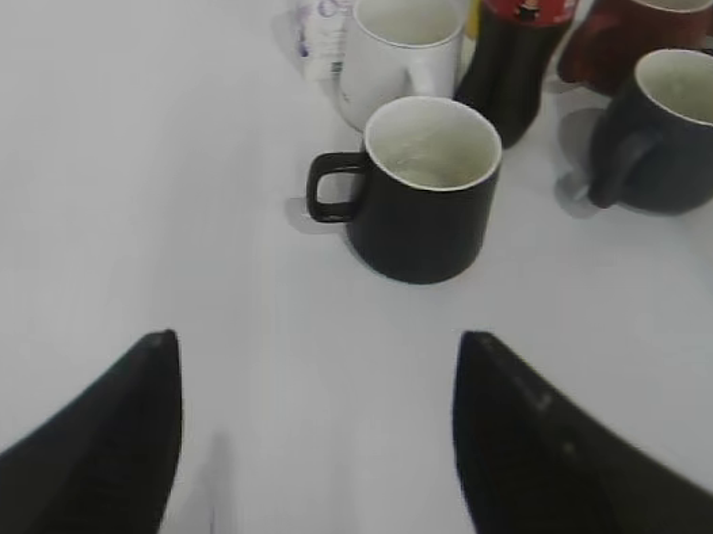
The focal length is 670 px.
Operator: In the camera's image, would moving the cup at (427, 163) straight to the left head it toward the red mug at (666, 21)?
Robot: no
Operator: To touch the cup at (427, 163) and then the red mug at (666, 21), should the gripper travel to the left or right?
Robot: right
